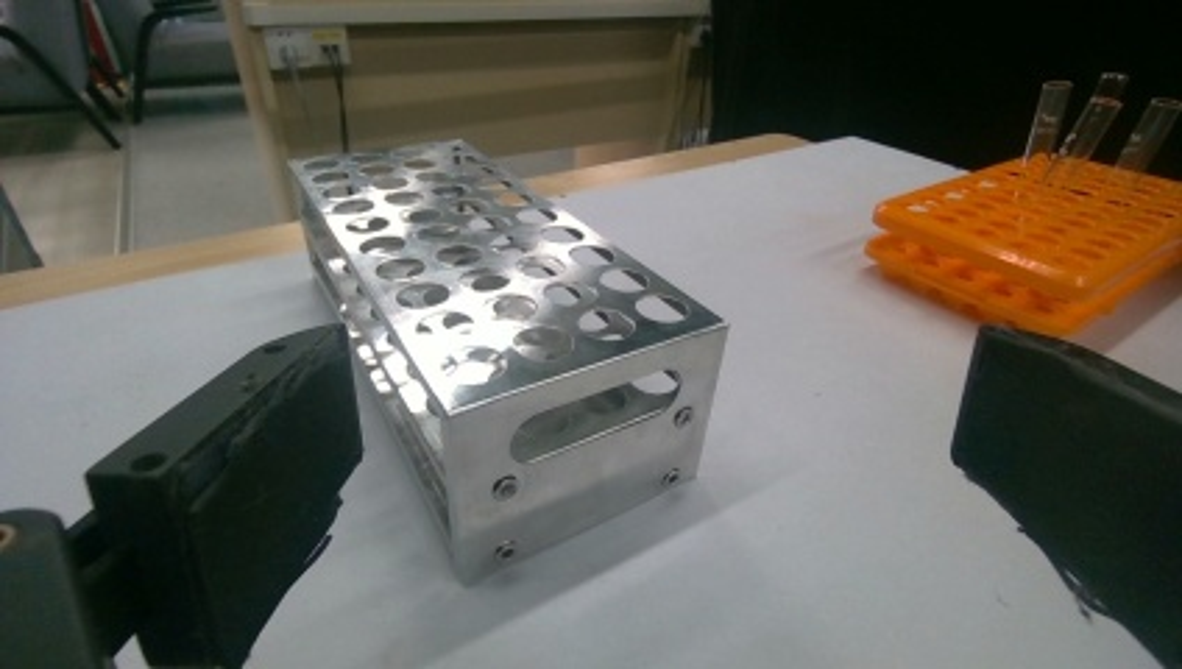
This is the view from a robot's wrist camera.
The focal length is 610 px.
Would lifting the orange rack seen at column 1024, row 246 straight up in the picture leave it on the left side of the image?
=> no
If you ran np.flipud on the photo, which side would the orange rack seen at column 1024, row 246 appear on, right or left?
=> right
